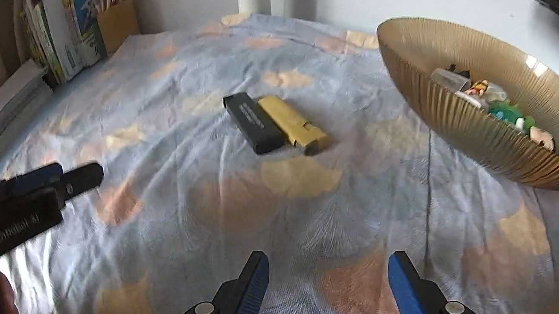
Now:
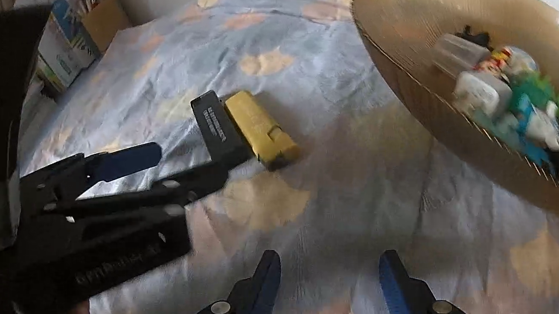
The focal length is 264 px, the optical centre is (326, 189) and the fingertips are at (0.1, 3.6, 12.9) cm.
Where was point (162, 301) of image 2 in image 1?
[189, 265]
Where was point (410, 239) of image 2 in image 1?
[425, 207]
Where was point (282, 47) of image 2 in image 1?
[300, 69]
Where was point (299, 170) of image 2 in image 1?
[330, 156]
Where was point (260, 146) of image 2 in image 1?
[297, 134]
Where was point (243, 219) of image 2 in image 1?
[282, 189]
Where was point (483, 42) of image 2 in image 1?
[466, 76]
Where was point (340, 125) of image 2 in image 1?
[358, 128]
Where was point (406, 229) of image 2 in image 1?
[421, 201]
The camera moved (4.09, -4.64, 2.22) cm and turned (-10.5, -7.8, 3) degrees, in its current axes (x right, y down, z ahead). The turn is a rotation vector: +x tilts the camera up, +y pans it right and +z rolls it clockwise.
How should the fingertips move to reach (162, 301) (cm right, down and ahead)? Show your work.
In image 1: (189, 265)
Lens distortion: too large to triangulate
Depth: about 12.2 cm
Right of the camera: about -9.5 cm
Down from the camera: about 6.5 cm
Offset = (right, down, depth) - fingertips = (-9.5, 6.5, 12.2) - (0.1, 3.6, 12.9) = (-9.6, 2.9, -0.7) cm
If I closed now, would that point be between the fingertips? no
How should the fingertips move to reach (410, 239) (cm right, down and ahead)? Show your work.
In image 1: (425, 207)
Lens distortion: small
With the camera's turn undone = (425, 207) rotated by (10.5, 7.8, -3) degrees = (469, 151)
Shift in y = 151 - 239 = -88 px
Pixels from centre = 151 - 189 = -38 px
Depth = (focal length * move down - pixels from centre * move ahead) / shift = (264 * (-4.64) - (-38) * 2.22) / (-88) = (-1224.96 - (-84.36)) / (-88) = -1140.6 / (-88) = 13.0 cm
Right of the camera: about 4.4 cm
Down from the camera: about 2.6 cm
Offset = (right, down, depth) - fingertips = (4.4, 2.6, 13.0) - (0.1, 3.6, 12.9) = (4.3, -1.0, 0.1) cm
If I closed now, would that point be between the fingertips? maybe
